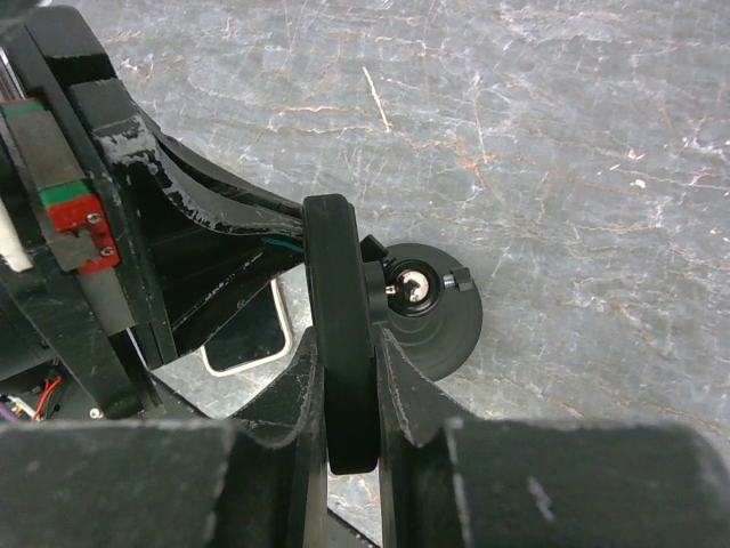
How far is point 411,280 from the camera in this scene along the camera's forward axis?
186mm

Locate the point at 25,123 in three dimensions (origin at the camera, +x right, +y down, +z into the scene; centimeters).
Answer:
(-6.2, -2.8, 8.1)

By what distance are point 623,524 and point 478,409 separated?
1.098 feet

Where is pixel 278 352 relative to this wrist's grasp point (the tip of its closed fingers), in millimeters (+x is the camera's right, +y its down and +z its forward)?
(-66, 42, 214)

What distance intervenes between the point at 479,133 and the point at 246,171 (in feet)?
0.69

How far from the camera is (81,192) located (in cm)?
7.6

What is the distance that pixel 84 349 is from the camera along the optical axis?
0.340 ft

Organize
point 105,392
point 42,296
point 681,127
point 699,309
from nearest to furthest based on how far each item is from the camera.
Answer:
point 42,296 < point 105,392 < point 699,309 < point 681,127

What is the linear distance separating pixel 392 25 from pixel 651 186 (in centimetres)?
26.5

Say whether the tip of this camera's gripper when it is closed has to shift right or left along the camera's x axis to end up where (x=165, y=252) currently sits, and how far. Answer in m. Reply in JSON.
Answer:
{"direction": "left", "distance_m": 0.058}

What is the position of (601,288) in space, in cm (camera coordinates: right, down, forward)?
(18.6, 1.0, 34.6)

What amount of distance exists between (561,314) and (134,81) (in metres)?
0.45

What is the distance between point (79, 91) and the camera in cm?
8.8

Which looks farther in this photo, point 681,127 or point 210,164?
point 681,127

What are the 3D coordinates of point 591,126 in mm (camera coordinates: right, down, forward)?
(190, -124, 369)

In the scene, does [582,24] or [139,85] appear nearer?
[582,24]

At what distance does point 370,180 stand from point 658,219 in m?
0.23

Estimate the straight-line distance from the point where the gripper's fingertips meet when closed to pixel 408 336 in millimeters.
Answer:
203

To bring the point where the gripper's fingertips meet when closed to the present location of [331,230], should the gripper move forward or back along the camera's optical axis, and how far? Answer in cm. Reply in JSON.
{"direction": "back", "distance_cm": 3.4}

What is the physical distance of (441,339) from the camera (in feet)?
1.13

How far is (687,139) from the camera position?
356 mm

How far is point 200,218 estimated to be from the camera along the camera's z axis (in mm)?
114

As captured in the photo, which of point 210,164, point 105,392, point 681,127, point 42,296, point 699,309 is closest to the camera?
point 42,296

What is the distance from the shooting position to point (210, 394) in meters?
0.38

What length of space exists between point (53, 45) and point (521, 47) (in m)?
0.39

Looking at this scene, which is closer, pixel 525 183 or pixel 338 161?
pixel 525 183

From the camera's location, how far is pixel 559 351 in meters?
0.34
